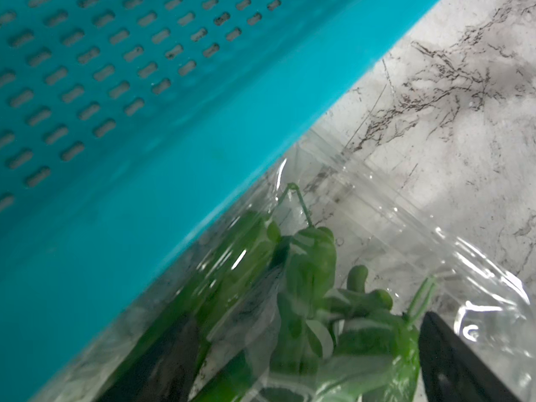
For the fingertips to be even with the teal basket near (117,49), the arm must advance 6.9cm.
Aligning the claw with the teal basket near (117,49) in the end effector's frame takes 7.9cm left and 7.3cm up.
